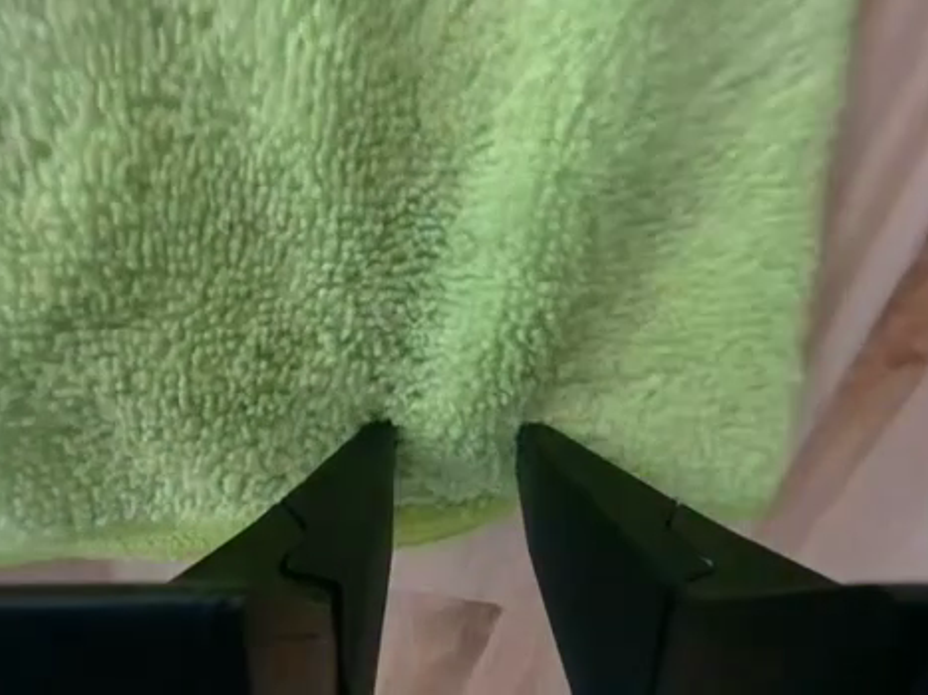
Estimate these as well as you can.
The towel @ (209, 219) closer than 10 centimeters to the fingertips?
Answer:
yes
